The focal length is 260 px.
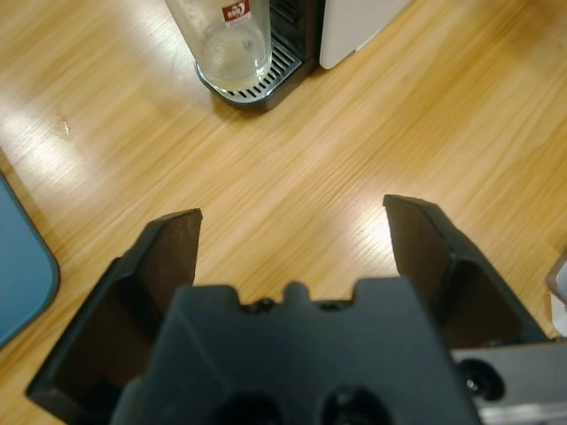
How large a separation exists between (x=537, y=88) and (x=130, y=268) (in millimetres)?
385

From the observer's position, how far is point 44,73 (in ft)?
0.874

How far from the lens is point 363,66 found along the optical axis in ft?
0.872

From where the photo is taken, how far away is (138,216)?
23.7 centimetres

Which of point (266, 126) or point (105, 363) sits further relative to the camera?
point (266, 126)

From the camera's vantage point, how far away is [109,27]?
278mm

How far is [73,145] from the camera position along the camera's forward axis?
250mm

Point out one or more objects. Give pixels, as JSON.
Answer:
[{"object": "glass", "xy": [225, 40]}]

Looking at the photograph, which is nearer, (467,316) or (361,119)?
(467,316)

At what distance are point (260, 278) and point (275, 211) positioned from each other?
0.200 feet

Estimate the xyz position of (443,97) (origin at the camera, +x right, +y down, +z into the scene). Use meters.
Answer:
(0.152, -0.130, 0.258)

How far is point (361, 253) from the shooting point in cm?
22.9

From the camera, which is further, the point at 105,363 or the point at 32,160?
the point at 32,160

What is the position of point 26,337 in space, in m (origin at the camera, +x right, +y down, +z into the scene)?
(-0.224, 0.092, 0.216)

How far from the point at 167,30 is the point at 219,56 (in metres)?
0.139

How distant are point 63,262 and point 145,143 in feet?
0.422

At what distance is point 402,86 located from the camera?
261 millimetres

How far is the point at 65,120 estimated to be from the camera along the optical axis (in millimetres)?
255
